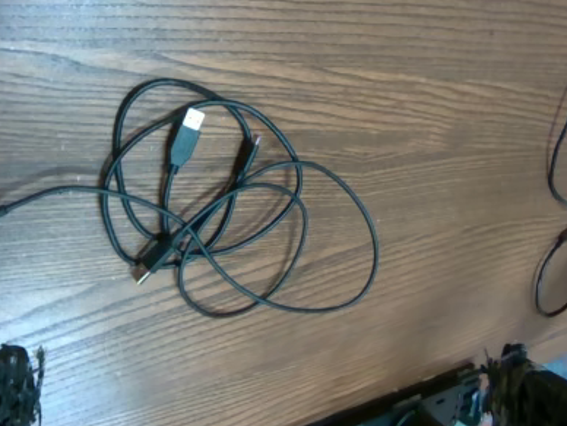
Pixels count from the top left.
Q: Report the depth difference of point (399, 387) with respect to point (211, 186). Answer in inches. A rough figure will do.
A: 8 in
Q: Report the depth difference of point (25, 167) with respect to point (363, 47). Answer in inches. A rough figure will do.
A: -4 in
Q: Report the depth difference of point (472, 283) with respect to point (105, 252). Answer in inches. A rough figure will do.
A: 10 in
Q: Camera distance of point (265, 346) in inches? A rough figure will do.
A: 18 in
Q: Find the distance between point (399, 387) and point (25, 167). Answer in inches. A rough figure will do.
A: 19 in
